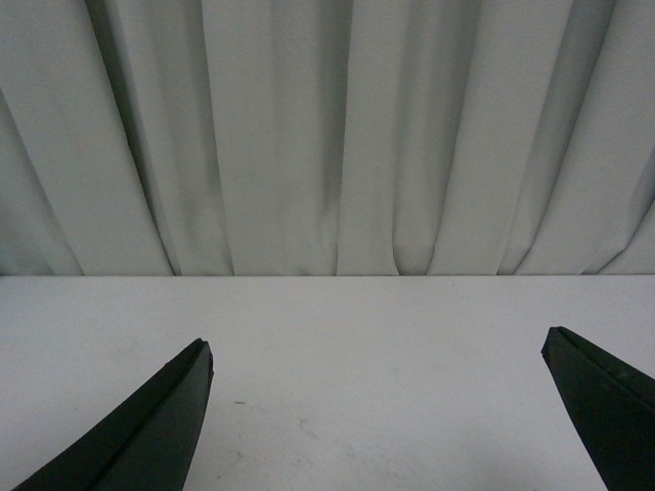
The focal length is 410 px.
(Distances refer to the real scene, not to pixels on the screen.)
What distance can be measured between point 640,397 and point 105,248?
589 mm

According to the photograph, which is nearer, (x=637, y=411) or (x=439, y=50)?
(x=637, y=411)

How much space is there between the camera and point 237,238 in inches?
20.71

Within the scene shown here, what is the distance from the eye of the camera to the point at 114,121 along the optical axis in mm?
435

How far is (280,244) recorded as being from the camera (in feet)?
1.75

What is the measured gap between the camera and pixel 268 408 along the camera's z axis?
391 millimetres

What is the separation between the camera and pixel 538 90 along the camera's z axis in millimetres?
400

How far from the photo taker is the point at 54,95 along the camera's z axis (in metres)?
0.41

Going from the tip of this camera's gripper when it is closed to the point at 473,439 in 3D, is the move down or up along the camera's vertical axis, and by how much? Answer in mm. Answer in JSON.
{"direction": "down", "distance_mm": 146}

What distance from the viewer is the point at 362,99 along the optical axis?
0.41 metres

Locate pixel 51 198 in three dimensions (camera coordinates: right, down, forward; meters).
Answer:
(-0.334, -0.062, 0.489)

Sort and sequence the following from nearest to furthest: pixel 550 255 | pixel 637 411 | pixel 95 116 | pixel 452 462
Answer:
1. pixel 637 411
2. pixel 452 462
3. pixel 95 116
4. pixel 550 255

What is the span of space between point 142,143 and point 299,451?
366mm

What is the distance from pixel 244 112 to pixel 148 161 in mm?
137

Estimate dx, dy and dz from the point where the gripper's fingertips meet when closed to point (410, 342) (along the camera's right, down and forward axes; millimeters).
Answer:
(88, 83, 368)

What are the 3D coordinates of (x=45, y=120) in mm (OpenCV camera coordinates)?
(-300, -139, 429)

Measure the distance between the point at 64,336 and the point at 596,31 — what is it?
65.9 cm

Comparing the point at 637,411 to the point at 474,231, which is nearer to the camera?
the point at 637,411

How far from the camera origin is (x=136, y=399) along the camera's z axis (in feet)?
0.26

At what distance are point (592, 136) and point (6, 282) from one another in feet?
2.52

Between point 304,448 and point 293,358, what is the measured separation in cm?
10.9

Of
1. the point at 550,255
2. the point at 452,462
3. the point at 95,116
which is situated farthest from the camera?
the point at 550,255

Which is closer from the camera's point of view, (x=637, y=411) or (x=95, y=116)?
(x=637, y=411)

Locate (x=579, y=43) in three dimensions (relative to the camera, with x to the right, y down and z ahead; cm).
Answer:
(24.8, -20.4, 39.8)

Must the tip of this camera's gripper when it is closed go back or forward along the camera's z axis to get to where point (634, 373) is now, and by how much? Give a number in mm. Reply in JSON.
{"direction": "back", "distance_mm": 25}

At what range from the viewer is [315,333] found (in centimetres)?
48.1

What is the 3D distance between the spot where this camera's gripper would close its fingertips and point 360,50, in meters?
0.35
